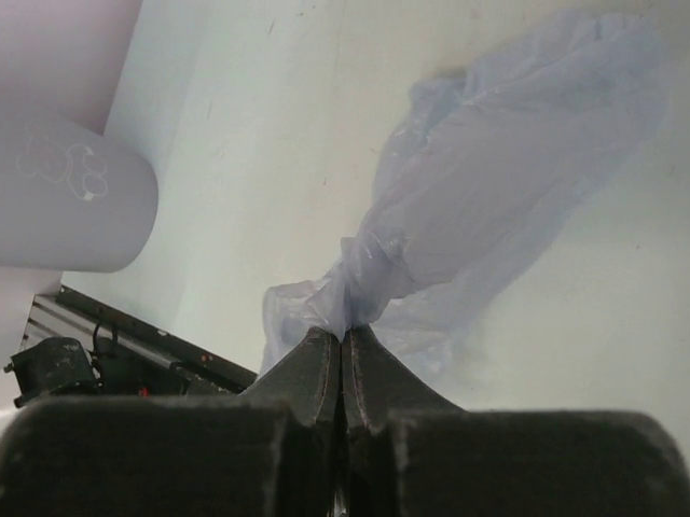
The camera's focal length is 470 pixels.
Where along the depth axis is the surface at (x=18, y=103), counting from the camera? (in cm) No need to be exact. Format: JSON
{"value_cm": 53}

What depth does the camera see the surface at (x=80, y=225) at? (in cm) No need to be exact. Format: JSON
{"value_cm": 58}

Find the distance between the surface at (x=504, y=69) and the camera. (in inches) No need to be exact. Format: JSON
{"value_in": 18}

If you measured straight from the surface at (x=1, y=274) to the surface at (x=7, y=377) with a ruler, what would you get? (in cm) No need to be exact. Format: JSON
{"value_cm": 33}

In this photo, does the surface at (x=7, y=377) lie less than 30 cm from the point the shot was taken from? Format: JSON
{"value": false}

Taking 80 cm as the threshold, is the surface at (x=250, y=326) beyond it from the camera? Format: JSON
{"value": false}

